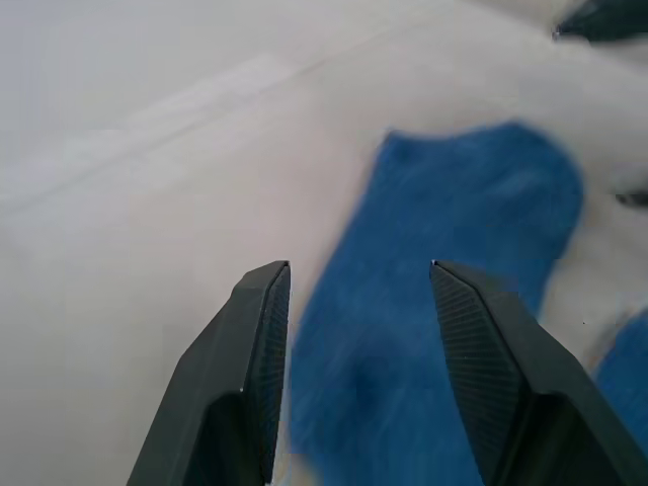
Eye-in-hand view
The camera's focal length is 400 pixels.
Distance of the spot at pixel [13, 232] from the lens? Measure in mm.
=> 181
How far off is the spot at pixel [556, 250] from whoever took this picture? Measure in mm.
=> 191
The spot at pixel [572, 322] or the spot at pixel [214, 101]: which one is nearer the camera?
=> spot at pixel [572, 322]
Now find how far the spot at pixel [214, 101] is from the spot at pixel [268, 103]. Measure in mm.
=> 35
